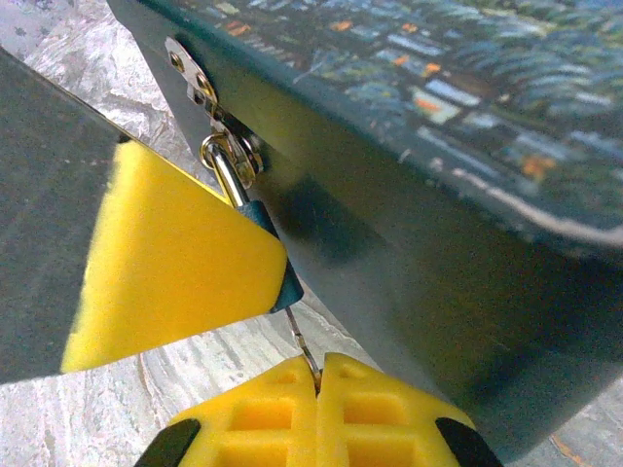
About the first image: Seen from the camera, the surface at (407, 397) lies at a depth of 2.8in.
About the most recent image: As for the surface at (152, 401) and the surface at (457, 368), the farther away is the surface at (152, 401).
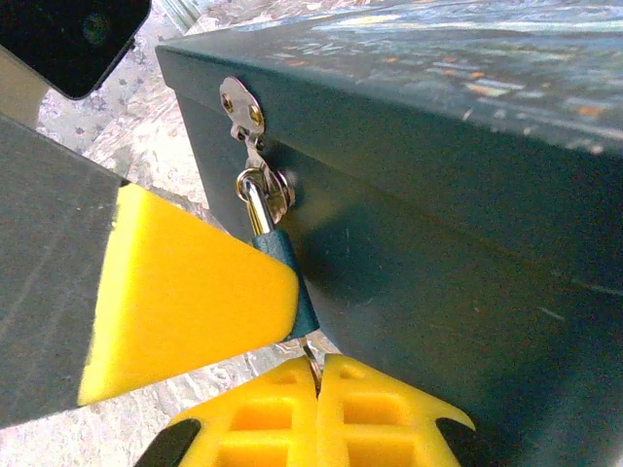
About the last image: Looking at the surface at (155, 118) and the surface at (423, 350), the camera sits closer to the surface at (423, 350).
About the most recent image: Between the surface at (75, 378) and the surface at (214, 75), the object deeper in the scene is the surface at (214, 75).
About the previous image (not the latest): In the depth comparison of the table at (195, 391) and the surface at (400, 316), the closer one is the surface at (400, 316).
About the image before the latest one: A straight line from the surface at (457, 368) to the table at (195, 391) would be 4.8in long.
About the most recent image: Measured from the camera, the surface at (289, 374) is 3.2in away.
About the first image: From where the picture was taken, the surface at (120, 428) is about 6.5in away.
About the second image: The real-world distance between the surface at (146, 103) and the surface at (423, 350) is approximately 23.3in.
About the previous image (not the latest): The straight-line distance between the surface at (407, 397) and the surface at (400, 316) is 0.7in.
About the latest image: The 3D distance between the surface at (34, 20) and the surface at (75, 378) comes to 3.6in.
